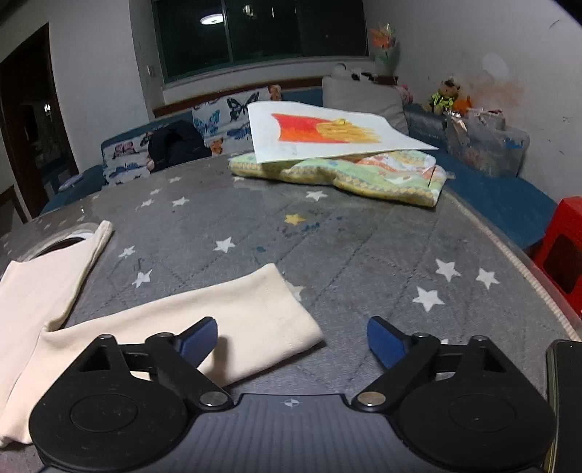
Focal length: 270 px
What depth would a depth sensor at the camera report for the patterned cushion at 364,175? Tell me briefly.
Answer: Its depth is about 0.303 meters.
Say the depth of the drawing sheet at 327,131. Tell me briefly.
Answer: That's 0.420 meters.
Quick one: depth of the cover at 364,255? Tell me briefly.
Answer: Around 0.219 meters.
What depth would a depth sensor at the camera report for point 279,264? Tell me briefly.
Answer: The depth is 0.222 meters.
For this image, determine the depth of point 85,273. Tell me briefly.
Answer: About 0.242 meters.
